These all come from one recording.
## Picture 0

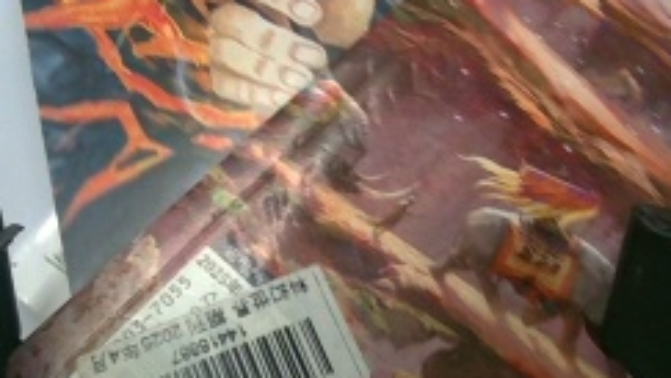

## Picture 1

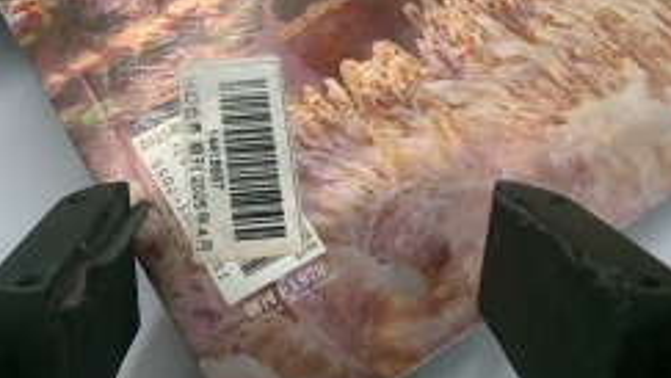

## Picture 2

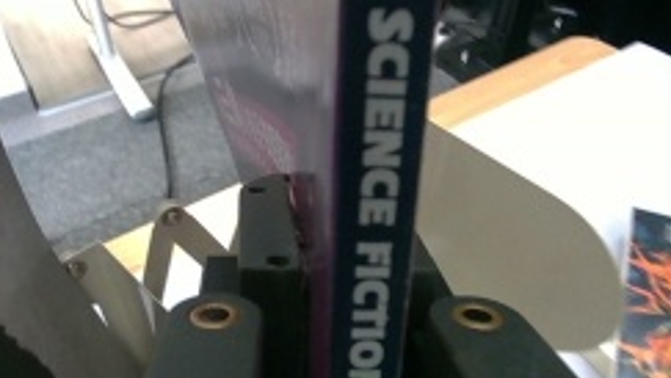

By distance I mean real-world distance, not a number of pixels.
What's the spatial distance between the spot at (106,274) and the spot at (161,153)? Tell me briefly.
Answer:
Around 137.3 centimeters.
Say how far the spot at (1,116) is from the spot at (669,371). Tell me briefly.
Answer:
Just about 169.3 centimeters.
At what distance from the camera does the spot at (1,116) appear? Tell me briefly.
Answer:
Approximately 158.6 centimeters.
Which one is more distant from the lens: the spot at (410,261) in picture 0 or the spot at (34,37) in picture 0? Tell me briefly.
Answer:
That's the spot at (34,37) in picture 0.
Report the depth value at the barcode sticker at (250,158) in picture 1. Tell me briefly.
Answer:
It's roughly 10.3 centimeters from the lens.
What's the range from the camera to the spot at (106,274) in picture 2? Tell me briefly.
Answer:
I'd estimate 23.5 centimeters.
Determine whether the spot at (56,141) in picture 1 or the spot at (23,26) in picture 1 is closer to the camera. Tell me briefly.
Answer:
The spot at (23,26) in picture 1 is nearer.
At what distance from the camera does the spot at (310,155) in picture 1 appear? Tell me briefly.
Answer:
Roughly 10.6 centimeters.
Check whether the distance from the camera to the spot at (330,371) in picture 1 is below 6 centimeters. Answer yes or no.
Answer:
no
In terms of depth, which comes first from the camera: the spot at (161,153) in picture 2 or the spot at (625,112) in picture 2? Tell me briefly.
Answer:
The spot at (625,112) in picture 2 is the nearer one.
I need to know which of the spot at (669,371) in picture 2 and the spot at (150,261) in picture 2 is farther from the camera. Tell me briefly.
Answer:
The spot at (669,371) in picture 2 is deeper.
